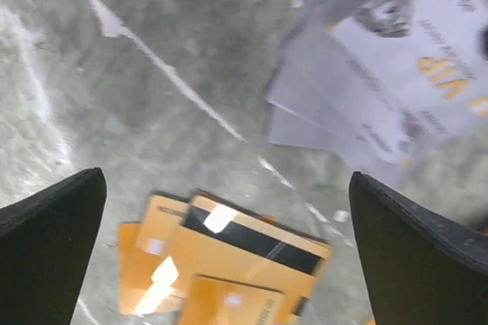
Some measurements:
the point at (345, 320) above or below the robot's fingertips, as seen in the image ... below
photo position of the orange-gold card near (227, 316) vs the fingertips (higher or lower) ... lower
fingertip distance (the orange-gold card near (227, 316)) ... 12.9 centimetres
